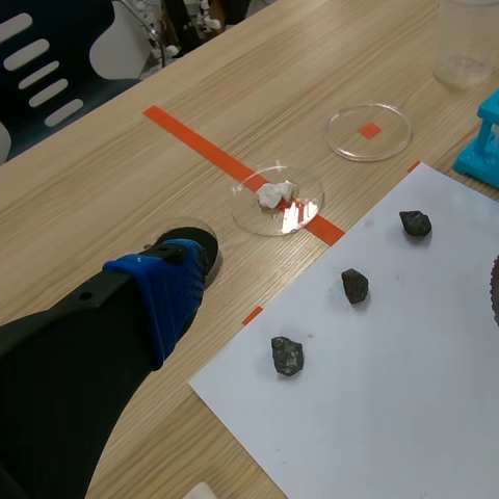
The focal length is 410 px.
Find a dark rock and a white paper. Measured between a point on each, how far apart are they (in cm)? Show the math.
Dark rock: pixel (286, 352), depth ≈ 29.1 cm
White paper: pixel (414, 402), depth ≈ 28.0 cm
Offset in the image plane ≈ 9.4 cm
Depth offset = 29.1 - 28.0 = 1.1 cm
Straight-line distance = √(offset in the image plane² + depth offset²) = √(9.4² + 1.1²) = 9.5 cm
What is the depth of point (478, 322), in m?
0.307
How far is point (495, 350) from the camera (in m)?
0.294
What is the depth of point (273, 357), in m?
0.295
